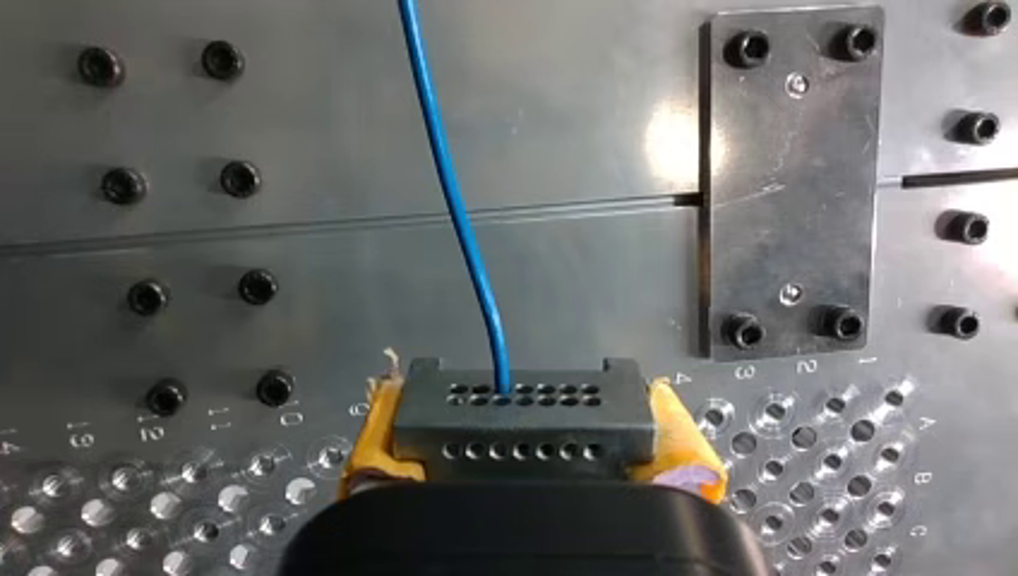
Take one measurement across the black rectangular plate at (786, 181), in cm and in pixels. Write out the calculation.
Real span ≈ 5.1 cm
Opposite edges: (699, 182), (875, 184)
Span in pixels = sqrt((875 - 699)^2 + (184 - 182)^2) = 176 px
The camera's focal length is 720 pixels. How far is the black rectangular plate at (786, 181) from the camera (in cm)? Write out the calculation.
Distance = focal length * real span / span in pixels = 720 * 5.1 / 176 = 20.9 cm
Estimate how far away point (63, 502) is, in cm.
21.5
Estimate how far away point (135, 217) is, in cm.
19.7
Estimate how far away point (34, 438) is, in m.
0.21
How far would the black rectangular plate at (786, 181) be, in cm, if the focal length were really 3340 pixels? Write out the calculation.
Distance = focal length * real span / span in pixels = 3340 * 5.1 / 176 = 96.8 cm
